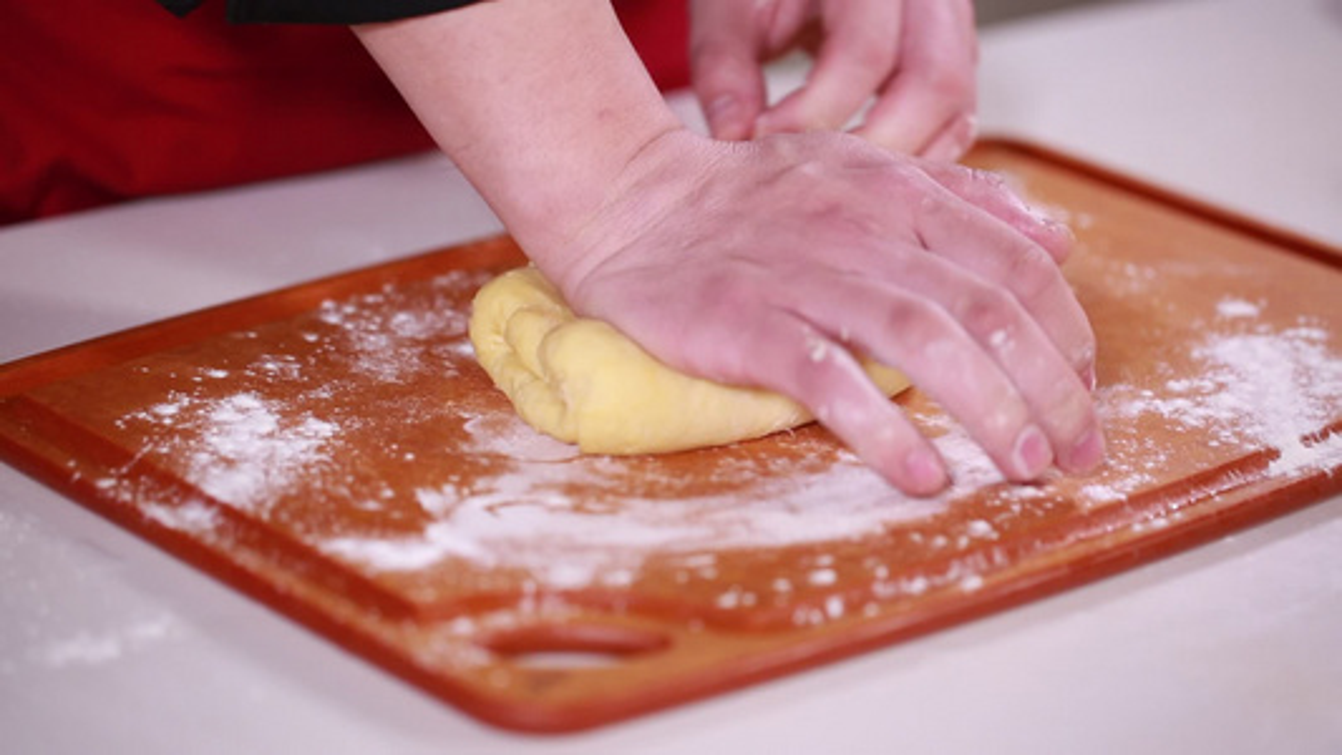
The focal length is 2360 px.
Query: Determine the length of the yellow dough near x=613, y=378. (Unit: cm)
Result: 14.8 centimeters, roughly.
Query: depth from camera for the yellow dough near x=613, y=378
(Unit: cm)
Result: That's 79.9 centimeters.
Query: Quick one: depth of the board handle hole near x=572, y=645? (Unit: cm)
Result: Somewhere near 72.1 centimeters.
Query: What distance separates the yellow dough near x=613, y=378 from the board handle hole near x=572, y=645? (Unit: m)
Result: Looks like 0.113 meters.
